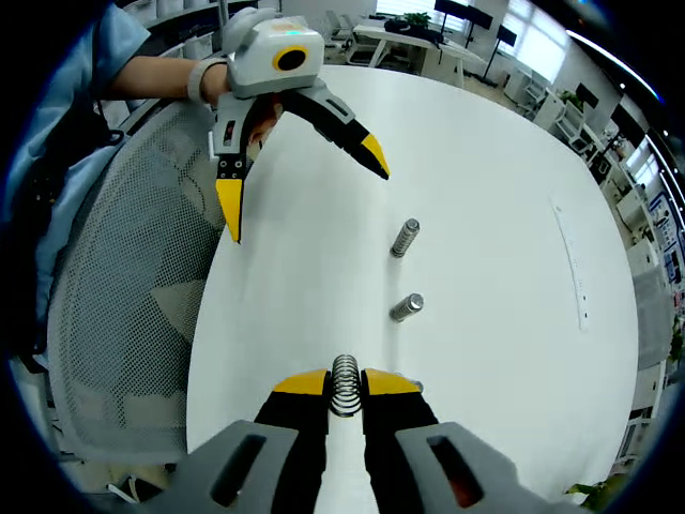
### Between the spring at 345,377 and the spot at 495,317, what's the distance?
21.6 centimeters.

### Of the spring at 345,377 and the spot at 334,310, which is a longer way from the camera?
The spot at 334,310.

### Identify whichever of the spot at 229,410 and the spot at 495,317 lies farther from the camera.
The spot at 495,317.

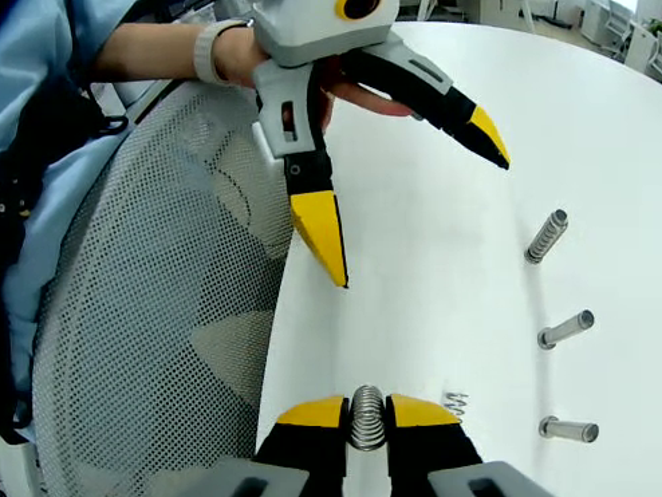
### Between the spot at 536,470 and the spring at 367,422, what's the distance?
16.0 centimeters.

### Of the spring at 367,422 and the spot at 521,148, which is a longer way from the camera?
The spot at 521,148.

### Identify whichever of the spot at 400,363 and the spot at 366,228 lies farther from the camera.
The spot at 366,228.

